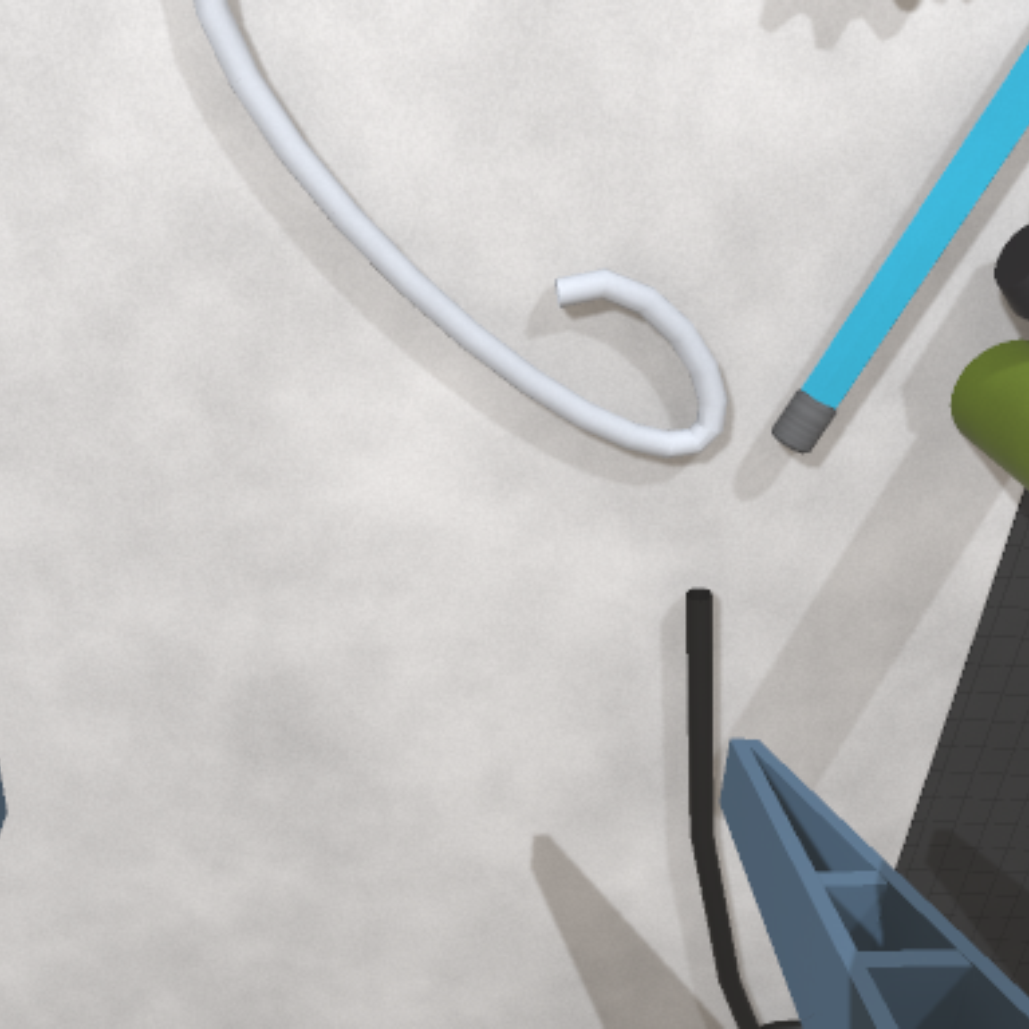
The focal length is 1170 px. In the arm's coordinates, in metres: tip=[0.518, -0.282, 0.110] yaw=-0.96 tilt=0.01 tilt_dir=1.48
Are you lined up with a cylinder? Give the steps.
Cylinder: pixel (1027, 419)
Where the gripper would land: (368, 403)
Gap right in the picture: about 0.129 m
Gap up in the picture: about 0.007 m
Picture right, in the arm's axes = (cos(yaw), sin(yaw)) = (cos(-0.96), sin(-0.96)) = (0.574, -0.819)
Picture up, in the arm's axes = (-sin(yaw), cos(yaw)) = (0.819, 0.574)
Move = gap right * picture right + gap up * picture up = 0.129 * (0.574, -0.819) + 0.007 * (0.819, 0.574) = (0.080, -0.102) m
Goal = tip + move = (0.518, -0.282) + (0.080, -0.102) = (0.598, -0.384) m
Length of the move = sqrt(0.080^2 + (-0.102)^2) = 0.130 m
Lined up (within 0.02 m)? 0.130 >= 0.02, so no
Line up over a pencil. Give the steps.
Pencil: pixel (933, 226)
Where the gripper would land: (368, 403)
Gap right in the picture: about 0.113 m
Gap up in the picture: about 0.041 m
Picture right, in the arm's axes = (cos(yaw), sin(yaw)) = (cos(-0.96), sin(-0.96)) = (0.574, -0.819)
Picture up, in the arm's axes = (-sin(yaw), cos(yaw)) = (0.819, 0.574)
Move = gap right * picture right + gap up * picture up = 0.113 * (0.574, -0.819) + 0.041 * (0.819, 0.574) = (0.098, -0.069) m
Goal = tip + move = (0.518, -0.282) + (0.098, -0.069) = (0.616, -0.351) m
Length of the move = sqrt(0.098^2 + (-0.069)^2) = 0.120 m
Already lined up (within 0.02 m)? 0.120 >= 0.02, so no
